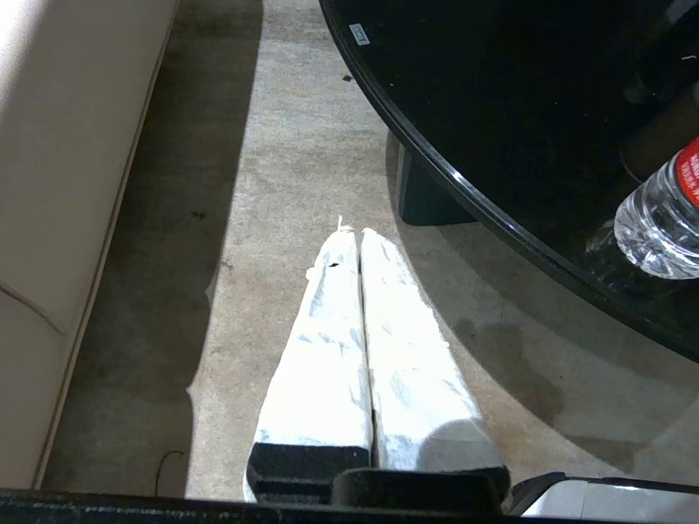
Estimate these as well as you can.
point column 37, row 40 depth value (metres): 0.389
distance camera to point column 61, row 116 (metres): 0.439
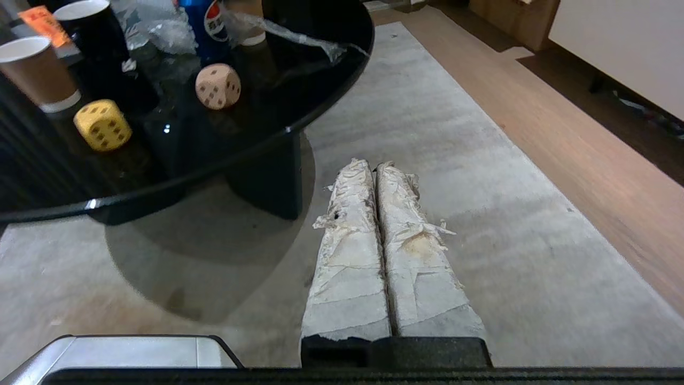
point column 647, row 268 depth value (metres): 0.758
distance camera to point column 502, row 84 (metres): 1.290
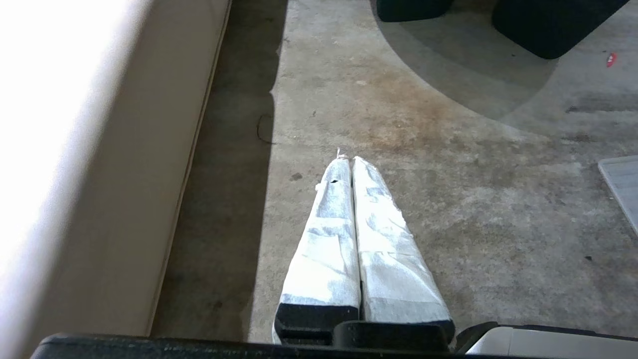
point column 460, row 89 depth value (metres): 0.909
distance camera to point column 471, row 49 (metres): 0.976
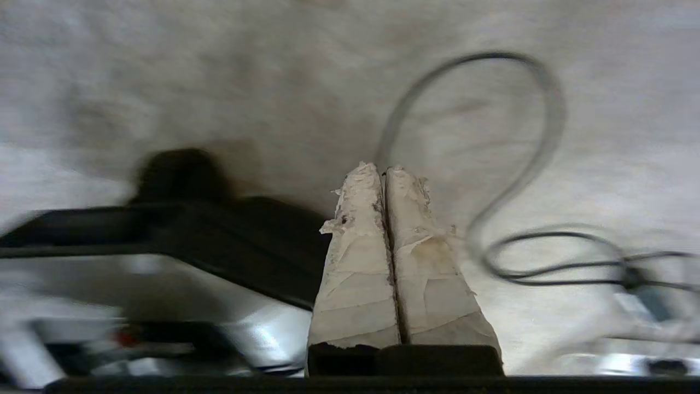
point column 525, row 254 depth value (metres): 0.564
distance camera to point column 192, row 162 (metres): 0.477
